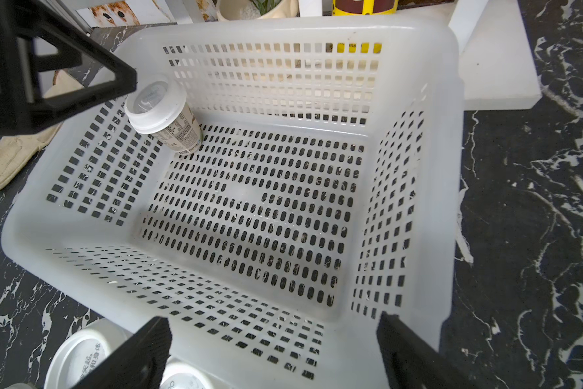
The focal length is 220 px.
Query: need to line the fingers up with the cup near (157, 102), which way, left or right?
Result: left
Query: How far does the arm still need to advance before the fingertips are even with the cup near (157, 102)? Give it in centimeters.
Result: 22.0 centimetres
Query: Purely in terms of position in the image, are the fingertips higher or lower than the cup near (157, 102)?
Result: lower
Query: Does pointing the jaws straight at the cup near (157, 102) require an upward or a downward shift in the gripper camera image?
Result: up
